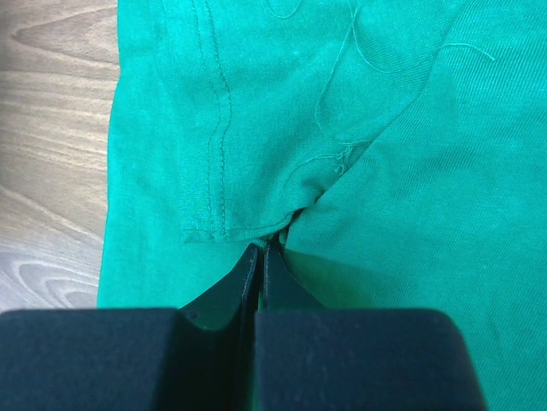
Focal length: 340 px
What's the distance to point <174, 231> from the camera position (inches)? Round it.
7 in
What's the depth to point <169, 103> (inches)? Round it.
7 in
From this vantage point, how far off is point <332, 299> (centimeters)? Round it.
14 cm
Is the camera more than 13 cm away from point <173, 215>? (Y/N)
Y
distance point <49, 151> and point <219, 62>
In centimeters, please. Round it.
15 cm
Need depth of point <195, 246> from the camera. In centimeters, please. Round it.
17 cm
